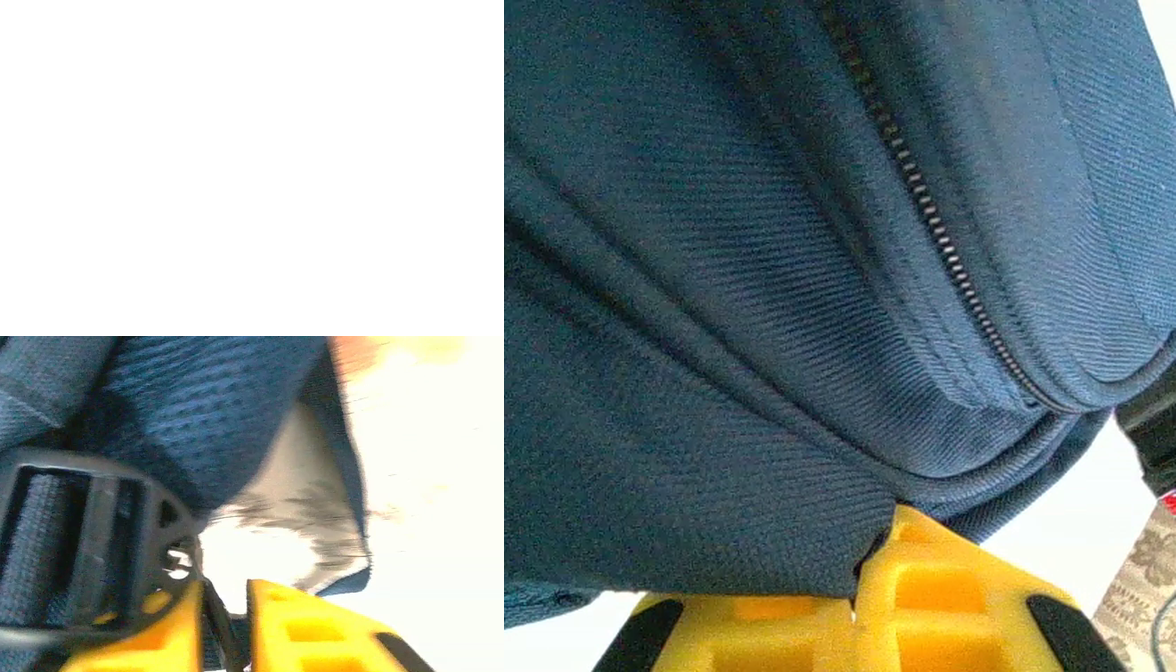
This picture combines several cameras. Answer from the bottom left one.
Do we move right or left to line up with the strap buckle at (67, 544)?
left
Looking at this wrist-camera photo, should the end effector go up or down to be pointed right at the strap buckle at (67, 544)?
up
